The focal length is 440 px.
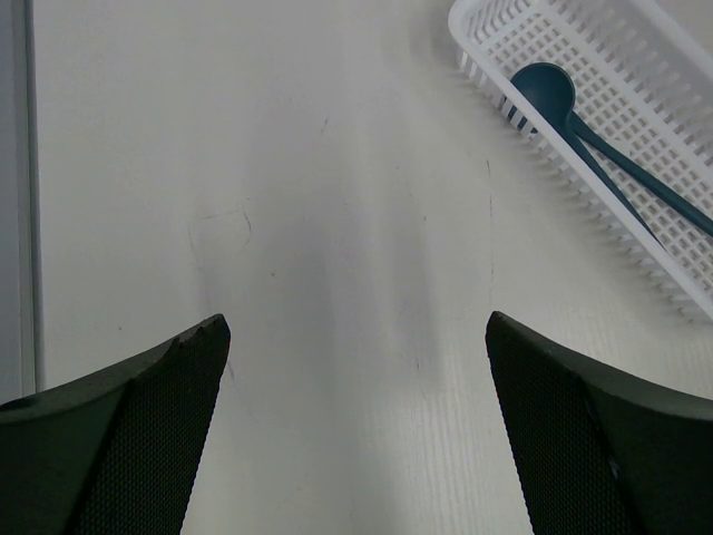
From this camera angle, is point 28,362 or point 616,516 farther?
point 28,362

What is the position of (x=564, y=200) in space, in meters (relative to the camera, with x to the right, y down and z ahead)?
(0.133, -0.046, 0.283)

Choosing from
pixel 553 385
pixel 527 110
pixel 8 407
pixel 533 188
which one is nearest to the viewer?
pixel 8 407

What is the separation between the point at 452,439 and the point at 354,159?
191 mm

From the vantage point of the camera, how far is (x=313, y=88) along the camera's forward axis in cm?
30.0

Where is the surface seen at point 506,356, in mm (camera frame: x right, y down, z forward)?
(43, 25, 129)

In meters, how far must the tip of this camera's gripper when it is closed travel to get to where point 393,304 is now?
0.133

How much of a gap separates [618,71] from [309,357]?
0.915 ft

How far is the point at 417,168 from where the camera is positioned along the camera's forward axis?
0.951ft

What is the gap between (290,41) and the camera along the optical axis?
304 millimetres

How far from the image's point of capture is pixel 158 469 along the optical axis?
0.098 meters

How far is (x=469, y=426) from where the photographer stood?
10.61 inches

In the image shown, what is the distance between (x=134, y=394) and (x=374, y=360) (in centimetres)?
20.0

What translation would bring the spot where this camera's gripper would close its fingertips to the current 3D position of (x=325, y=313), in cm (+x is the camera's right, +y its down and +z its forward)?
(-2.0, 1.0, 13.2)

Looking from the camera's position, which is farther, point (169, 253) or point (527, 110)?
point (169, 253)

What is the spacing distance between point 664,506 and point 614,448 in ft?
0.035

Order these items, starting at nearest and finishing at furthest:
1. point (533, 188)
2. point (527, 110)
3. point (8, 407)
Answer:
point (8, 407), point (527, 110), point (533, 188)

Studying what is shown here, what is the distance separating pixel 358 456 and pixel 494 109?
243 mm

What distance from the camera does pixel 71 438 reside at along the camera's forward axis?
0.069m

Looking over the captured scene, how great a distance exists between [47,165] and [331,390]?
25.2cm

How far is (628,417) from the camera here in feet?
0.231

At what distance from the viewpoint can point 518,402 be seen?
0.389ft

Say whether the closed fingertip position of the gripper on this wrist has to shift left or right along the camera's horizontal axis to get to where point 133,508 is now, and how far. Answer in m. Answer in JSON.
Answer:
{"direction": "left", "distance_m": 0.044}

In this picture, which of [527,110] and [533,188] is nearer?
[527,110]

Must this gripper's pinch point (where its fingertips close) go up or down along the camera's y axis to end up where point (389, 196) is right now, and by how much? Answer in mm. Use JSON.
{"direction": "up", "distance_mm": 67}

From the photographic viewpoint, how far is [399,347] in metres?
0.277

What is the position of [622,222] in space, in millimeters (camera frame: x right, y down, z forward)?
(156, -29, 257)
